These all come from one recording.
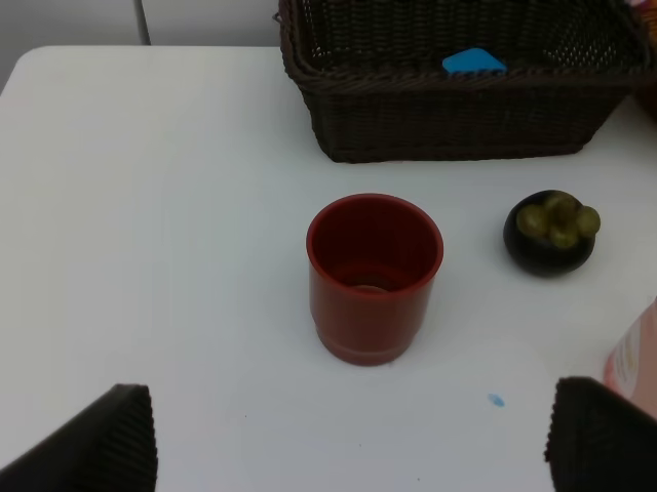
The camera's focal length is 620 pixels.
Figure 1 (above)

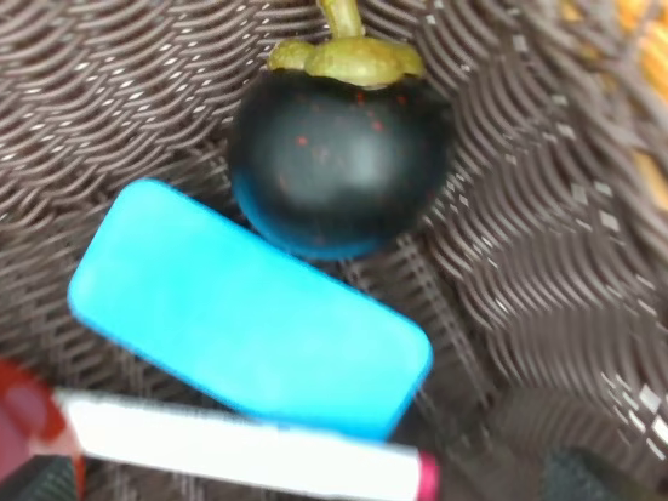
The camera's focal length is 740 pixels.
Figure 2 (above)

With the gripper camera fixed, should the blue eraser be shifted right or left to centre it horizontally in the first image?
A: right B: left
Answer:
B
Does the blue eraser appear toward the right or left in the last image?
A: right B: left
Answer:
B
